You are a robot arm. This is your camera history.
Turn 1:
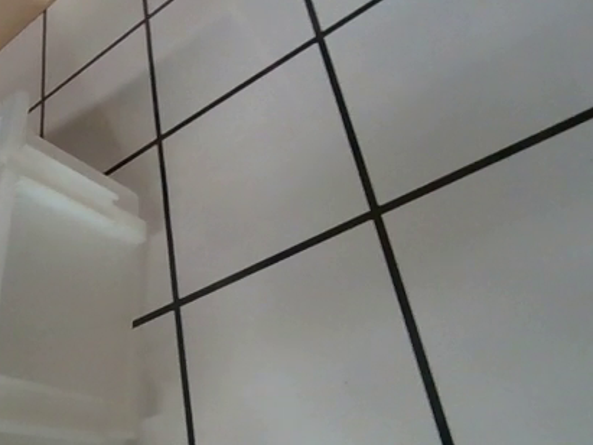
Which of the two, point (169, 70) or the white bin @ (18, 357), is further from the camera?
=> point (169, 70)
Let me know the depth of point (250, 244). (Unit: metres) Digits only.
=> 0.249
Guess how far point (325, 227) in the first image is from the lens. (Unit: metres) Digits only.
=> 0.233
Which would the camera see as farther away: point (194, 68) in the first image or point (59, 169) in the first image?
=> point (194, 68) in the first image
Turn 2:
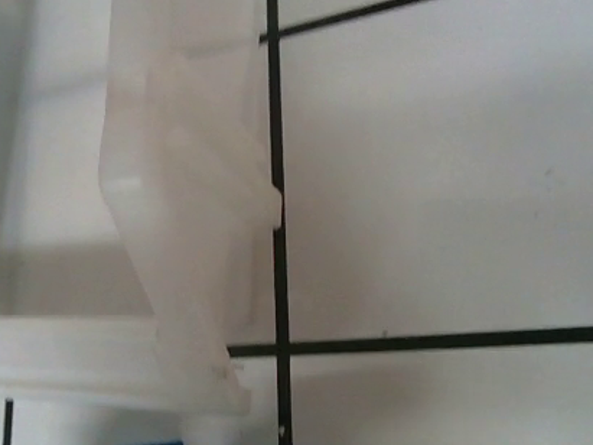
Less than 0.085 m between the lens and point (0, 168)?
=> no
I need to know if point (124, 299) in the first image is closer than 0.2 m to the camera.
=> no
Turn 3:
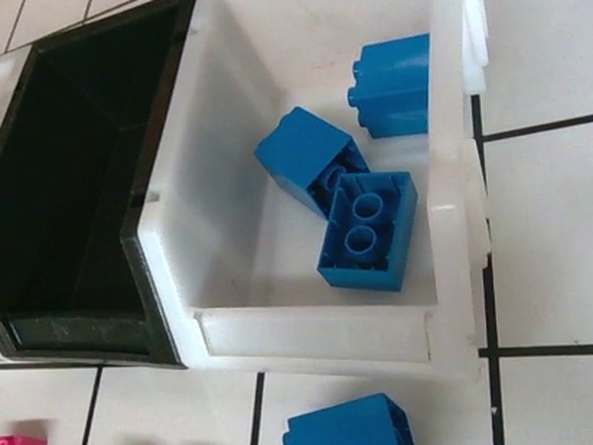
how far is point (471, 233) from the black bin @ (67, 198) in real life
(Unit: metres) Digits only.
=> 0.235
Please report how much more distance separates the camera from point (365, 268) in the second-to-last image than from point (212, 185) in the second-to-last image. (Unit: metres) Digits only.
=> 0.040
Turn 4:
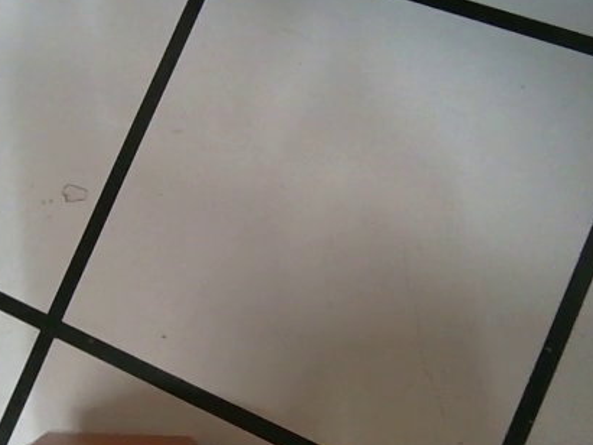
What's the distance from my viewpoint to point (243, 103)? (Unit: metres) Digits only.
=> 0.131
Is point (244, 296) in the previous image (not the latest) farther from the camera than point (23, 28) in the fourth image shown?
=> yes
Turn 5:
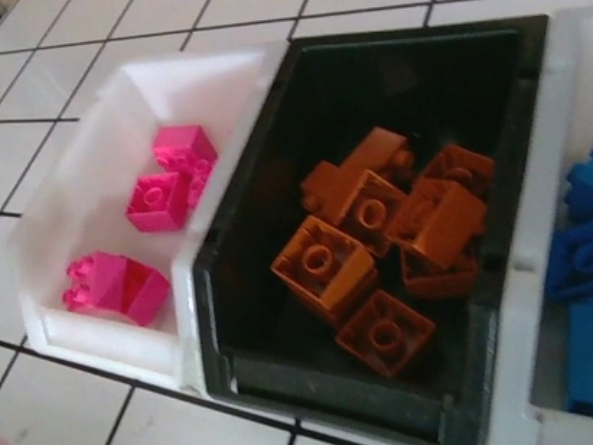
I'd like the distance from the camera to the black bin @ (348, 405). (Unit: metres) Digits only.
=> 0.227
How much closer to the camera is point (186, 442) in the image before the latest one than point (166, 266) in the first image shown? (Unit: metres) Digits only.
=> 0.157
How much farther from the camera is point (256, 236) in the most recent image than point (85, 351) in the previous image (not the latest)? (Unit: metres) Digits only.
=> 0.144
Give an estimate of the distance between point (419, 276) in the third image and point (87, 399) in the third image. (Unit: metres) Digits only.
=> 0.185
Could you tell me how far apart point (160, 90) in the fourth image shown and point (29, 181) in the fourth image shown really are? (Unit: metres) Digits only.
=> 0.038
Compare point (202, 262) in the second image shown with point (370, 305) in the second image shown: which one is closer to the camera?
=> point (202, 262) in the second image shown
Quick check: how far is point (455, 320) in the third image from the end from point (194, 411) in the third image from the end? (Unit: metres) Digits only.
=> 0.137
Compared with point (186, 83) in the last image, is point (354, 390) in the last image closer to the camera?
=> yes
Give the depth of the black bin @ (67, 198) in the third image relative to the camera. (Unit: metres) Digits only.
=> 0.330
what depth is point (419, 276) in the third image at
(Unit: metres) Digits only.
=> 0.252
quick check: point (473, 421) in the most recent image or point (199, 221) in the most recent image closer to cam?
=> point (473, 421) in the most recent image
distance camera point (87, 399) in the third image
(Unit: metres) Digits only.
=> 0.292
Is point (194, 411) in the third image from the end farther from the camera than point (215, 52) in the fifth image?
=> no
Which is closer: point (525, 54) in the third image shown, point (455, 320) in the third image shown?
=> point (455, 320) in the third image shown
